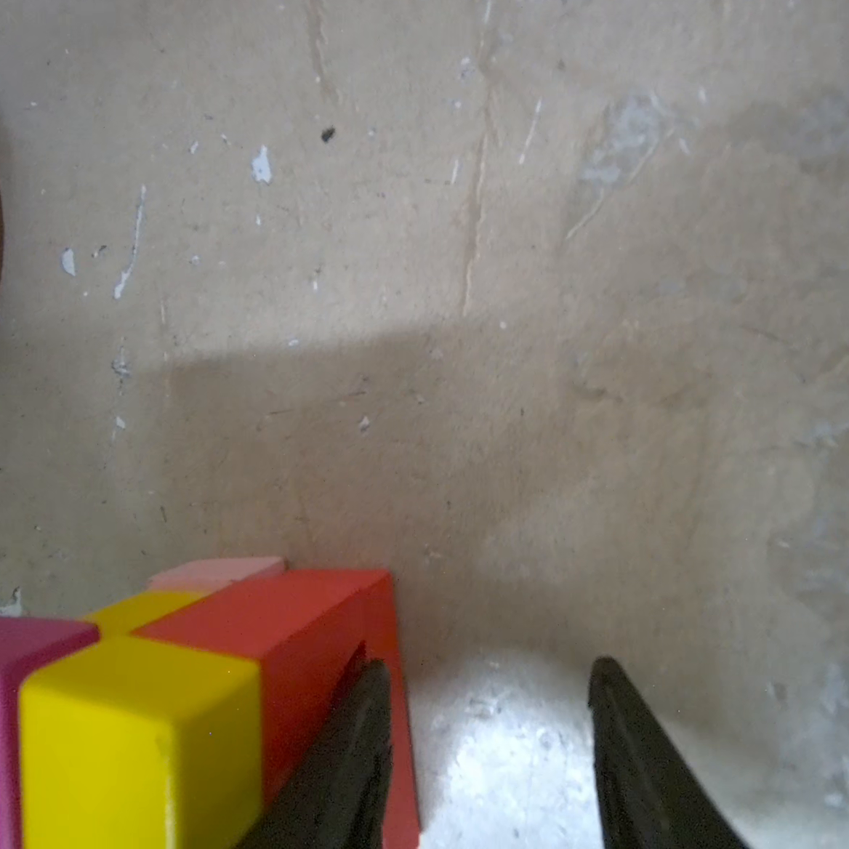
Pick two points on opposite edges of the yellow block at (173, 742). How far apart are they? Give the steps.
True size ≈ 3.2 cm
Edge pixels: (19, 742), (260, 742)
Size in pixels = 260 - 19 = 241 px
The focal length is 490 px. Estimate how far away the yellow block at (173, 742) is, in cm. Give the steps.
Distance from the camera = focal length · true size / size in pixels = 490 · 3.2 / 241 = 6.5 cm
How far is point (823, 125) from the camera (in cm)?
8.8
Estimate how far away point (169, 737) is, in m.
0.060
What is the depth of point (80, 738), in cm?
6.4
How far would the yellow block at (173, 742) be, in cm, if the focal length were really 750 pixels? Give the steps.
Distance from the camera = focal length · true size / size in pixels = 750 · 3.2 / 241 = 10.0 cm
